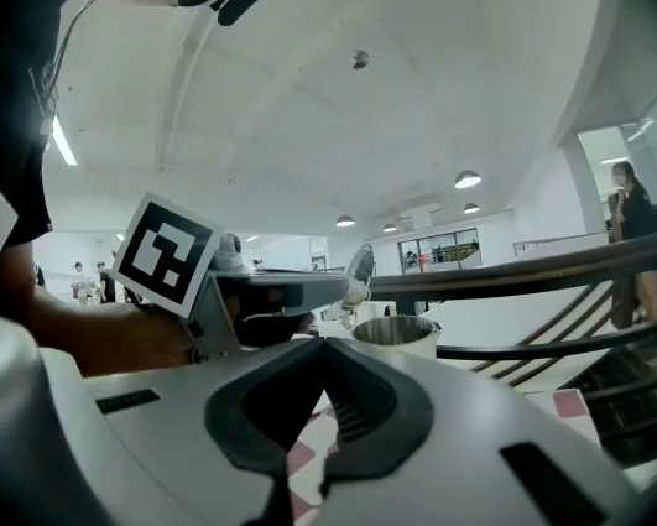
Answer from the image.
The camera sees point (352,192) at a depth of 487.5 centimeters.
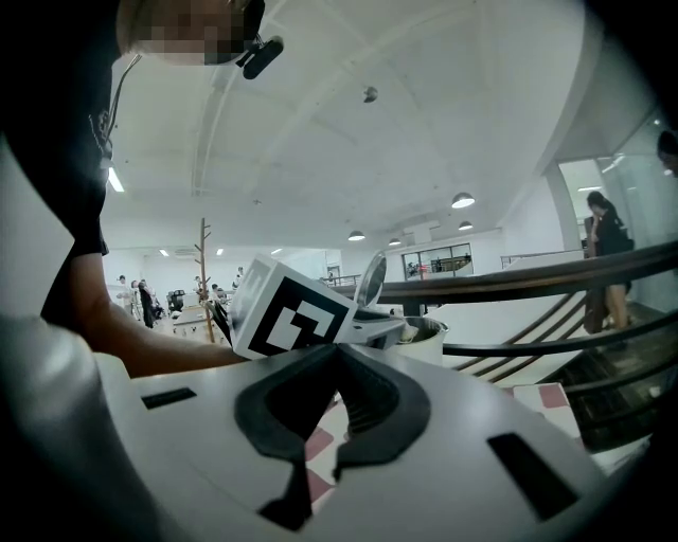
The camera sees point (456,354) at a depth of 41.3 centimeters.
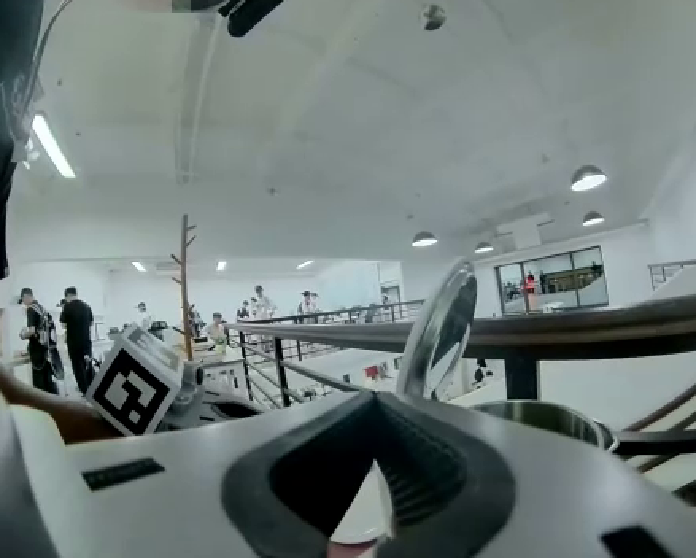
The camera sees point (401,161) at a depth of 360.8 centimeters.
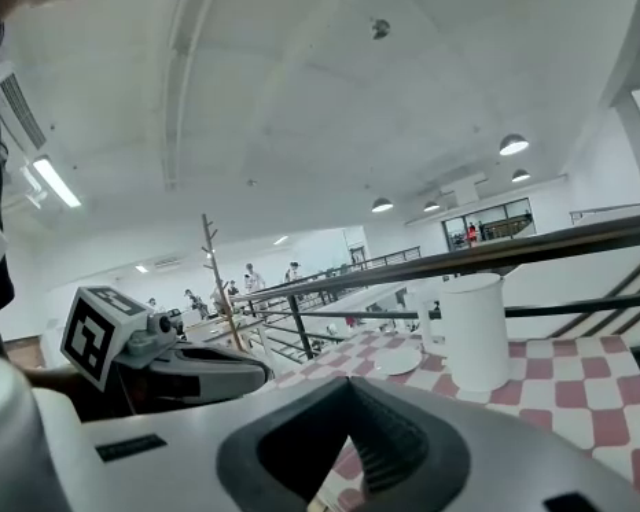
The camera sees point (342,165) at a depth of 438.9 centimeters.
